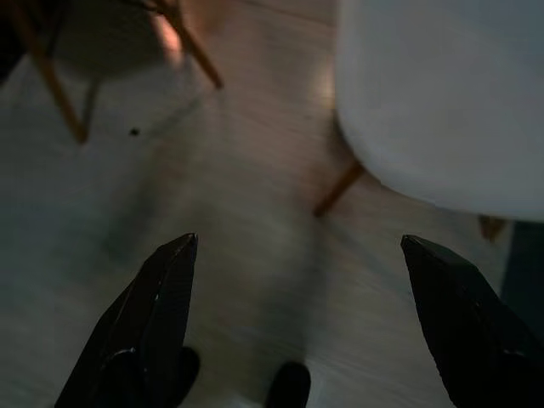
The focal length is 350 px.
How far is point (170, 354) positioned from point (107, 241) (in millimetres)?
832

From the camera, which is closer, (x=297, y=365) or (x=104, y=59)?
(x=297, y=365)

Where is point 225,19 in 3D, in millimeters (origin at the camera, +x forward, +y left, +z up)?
(944, 123, 490)

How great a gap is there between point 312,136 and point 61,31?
753 millimetres

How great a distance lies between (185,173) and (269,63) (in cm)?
36.1

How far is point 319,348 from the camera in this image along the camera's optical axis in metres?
0.70

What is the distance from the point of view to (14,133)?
88.5 cm

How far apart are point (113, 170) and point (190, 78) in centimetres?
30.8

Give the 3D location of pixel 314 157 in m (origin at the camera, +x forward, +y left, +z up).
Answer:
(0.838, -0.106, 0.097)

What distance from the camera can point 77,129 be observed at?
82.6cm

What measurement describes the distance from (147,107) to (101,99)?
127 millimetres

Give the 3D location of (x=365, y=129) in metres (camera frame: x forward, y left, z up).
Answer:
(0.358, -0.099, 0.071)

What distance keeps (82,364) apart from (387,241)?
775 mm

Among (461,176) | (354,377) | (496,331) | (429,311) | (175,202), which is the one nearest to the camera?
(496,331)

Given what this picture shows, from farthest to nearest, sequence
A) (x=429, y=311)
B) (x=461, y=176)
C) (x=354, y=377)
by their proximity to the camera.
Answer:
(x=354, y=377), (x=461, y=176), (x=429, y=311)

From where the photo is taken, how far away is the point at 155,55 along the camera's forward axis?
0.92 metres

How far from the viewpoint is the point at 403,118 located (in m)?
0.36

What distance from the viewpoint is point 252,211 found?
2.685 feet

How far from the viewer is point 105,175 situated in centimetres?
85.1

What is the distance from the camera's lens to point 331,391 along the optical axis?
2.197 feet

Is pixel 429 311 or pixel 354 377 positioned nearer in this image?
pixel 429 311

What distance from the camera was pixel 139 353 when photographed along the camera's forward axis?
65mm

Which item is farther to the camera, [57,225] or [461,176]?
[57,225]
